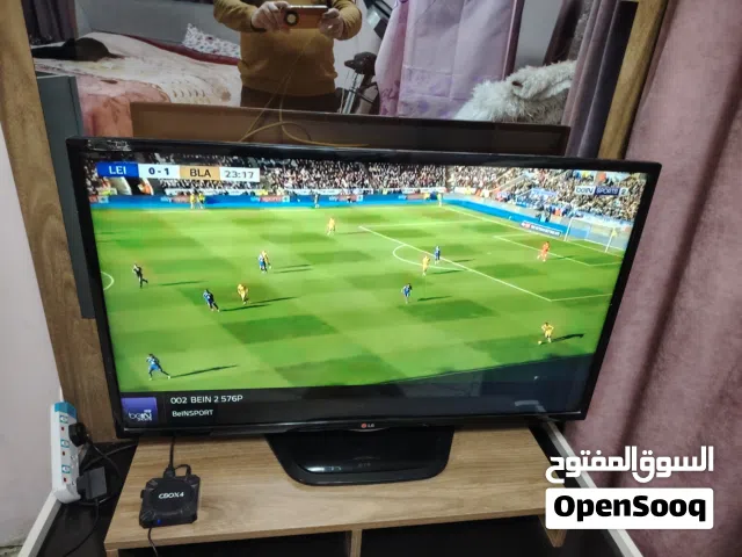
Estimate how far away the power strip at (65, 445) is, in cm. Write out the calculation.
Edge pixels: (64, 400), (67, 503)
Actual size ≈ 22.1 cm
Apparent size = √((67 - 64)² + (503 - 400)²) = 103 px
Focal length ≈ 510 px
Distance = focal length × actual size / apparent size = 510 × 22.1 / 103 = 109.4 cm
